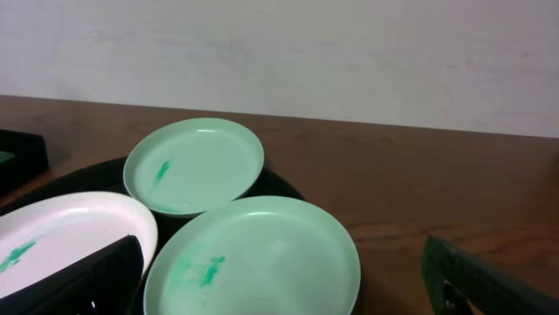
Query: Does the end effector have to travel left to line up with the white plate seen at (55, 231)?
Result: yes
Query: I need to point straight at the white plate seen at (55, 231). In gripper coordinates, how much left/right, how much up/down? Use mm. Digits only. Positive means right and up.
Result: -240, -128
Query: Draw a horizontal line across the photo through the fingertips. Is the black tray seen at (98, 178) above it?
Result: yes
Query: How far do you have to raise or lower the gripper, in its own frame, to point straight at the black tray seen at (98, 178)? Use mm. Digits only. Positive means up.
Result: -113
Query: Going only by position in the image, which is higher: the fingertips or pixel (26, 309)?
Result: the fingertips
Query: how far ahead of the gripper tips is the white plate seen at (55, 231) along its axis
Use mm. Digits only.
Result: 168
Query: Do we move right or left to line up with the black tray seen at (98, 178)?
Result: left
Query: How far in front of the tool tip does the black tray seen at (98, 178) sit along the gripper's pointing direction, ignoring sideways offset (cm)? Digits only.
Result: 26.0
